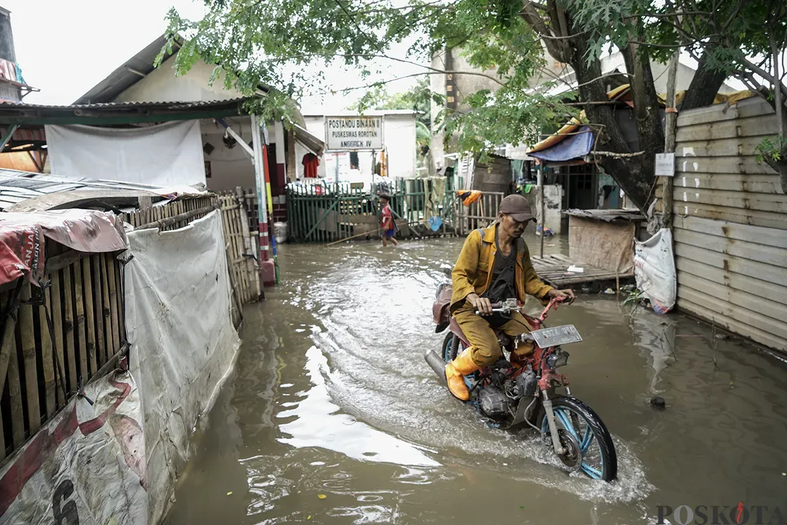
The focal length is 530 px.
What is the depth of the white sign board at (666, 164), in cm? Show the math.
Endpoints: (664, 152), (664, 176)
Real size ≈ 33.6 cm
Size in pixels = 176 - 152 = 24 px
Distance = focal length * real size / size in pixels = 530 * 33.6 / 24 = 742.0 cm
